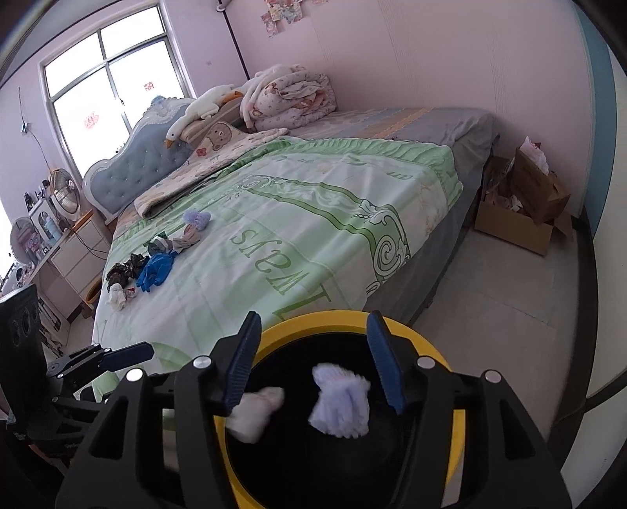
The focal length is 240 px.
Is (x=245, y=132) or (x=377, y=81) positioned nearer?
(x=377, y=81)

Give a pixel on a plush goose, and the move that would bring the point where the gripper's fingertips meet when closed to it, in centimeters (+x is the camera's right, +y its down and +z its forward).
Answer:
(204, 106), offset (-93.5, -128.6, 146.4)

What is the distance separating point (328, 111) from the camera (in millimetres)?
1626

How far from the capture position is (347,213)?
45.1cm

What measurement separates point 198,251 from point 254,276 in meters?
0.192

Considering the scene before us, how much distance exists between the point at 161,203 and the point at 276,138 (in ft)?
2.267

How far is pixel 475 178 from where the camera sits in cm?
69.1

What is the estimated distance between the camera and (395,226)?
0.416 meters

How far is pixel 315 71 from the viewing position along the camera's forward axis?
1.553 m

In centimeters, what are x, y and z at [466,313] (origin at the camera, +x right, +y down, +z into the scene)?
(56.8, 22.0, 75.7)

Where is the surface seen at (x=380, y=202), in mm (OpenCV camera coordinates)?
(129, -102, 454)

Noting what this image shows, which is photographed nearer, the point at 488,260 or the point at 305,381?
the point at 305,381

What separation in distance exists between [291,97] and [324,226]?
136.8 centimetres

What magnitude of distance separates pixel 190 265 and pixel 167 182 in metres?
1.299

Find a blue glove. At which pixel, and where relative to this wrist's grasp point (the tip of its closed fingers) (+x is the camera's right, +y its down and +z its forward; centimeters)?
[157, 270], offset (-35.2, 0.0, 32.4)

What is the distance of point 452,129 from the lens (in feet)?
2.314

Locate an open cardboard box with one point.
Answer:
[521, 215]

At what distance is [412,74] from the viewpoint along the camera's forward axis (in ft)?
3.544

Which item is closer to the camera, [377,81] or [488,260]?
[488,260]

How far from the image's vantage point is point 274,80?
129.3cm
